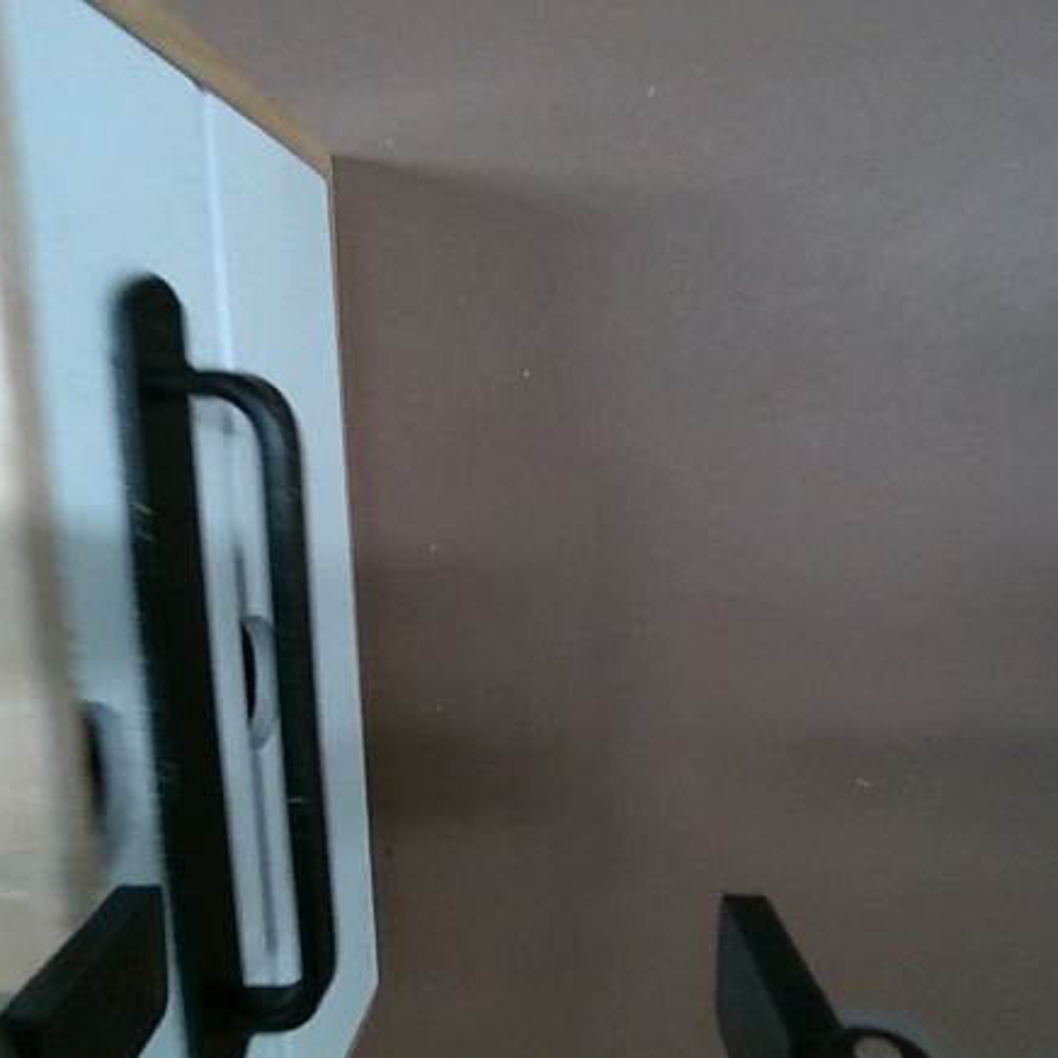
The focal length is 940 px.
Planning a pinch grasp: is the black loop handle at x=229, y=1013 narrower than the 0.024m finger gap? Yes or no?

No.

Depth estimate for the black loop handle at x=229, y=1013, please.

Relative to the camera, the black loop handle at x=229, y=1013 sits at a depth of 22.5cm.

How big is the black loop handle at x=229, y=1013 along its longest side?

The physical length of the black loop handle at x=229, y=1013 comes to roughly 15.6cm.

